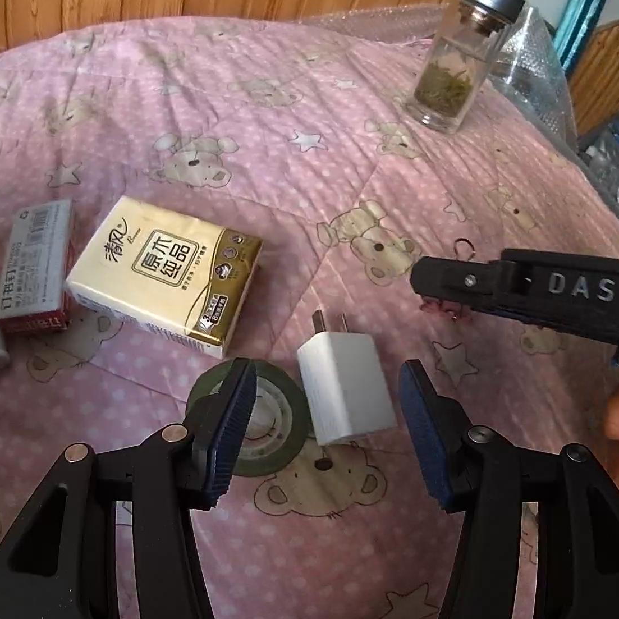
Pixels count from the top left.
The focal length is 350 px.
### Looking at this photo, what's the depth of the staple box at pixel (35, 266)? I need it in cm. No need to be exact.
I'd estimate 12 cm.

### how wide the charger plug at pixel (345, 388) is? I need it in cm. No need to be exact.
3 cm

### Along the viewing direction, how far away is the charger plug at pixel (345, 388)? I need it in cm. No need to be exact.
Approximately 12 cm.

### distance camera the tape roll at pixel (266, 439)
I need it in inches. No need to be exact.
I'd estimate 5 in.

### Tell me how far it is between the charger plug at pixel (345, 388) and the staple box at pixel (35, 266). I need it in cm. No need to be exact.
Roughly 15 cm.

